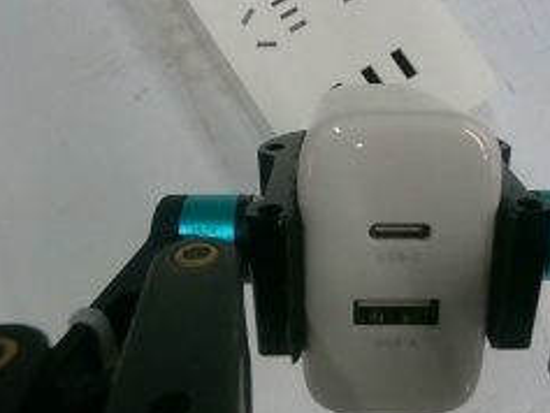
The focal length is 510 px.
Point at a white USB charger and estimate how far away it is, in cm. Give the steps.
Pixel: (397, 261)
Edges: (304, 249), (489, 252)
Apparent span = sqrt((489 - 304)**2 + (252 - 249)**2) = 185 px
Actual span ~ 3.3 cm
Depth = focal length * actual span / apparent span = 510 * 3.3 / 185 = 9.1 cm
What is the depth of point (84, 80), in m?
0.211
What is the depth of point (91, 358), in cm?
6.6
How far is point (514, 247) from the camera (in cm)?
8.6
